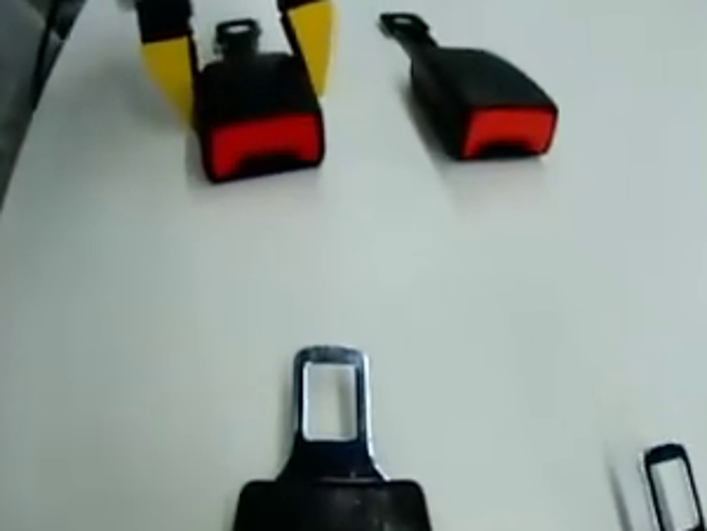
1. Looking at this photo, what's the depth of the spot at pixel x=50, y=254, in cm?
17.8 cm or so.
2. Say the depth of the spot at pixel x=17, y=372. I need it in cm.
Maybe 14.5 cm.
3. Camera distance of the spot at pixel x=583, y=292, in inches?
Its depth is about 7.0 in.
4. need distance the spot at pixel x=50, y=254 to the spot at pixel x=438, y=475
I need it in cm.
Somewhere around 17.0 cm.
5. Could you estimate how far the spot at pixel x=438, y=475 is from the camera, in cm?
Depth: 13.3 cm.
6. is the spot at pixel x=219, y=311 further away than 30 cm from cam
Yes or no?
no
